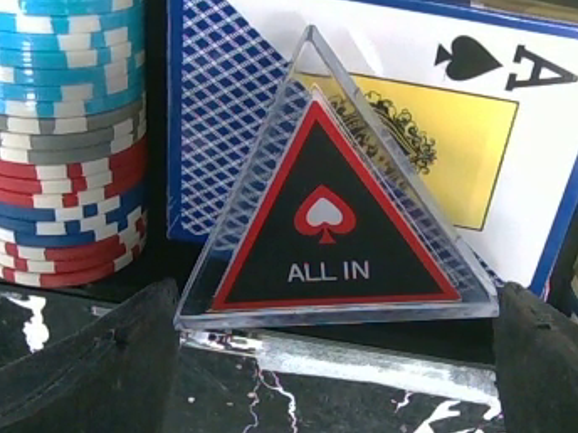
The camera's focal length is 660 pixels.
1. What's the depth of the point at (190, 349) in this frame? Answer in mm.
~223 millimeters
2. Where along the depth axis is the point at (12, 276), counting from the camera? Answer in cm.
~15.2 centimeters
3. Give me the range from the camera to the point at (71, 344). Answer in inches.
~4.2 inches
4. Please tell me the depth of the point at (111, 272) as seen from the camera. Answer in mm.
~158 millimeters
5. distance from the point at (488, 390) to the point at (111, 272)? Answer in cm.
~11.7 centimeters
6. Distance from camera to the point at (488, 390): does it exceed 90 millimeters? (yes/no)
yes
